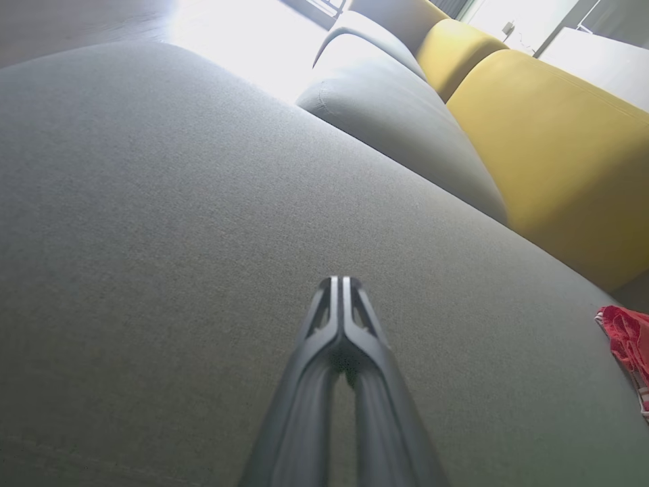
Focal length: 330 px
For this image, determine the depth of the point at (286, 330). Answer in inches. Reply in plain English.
8.1 inches from the camera.
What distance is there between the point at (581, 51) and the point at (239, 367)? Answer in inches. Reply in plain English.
approx 73.0 inches
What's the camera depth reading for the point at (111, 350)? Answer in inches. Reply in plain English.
About 6.3 inches from the camera.
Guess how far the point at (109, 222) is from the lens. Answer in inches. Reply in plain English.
About 7.8 inches from the camera.
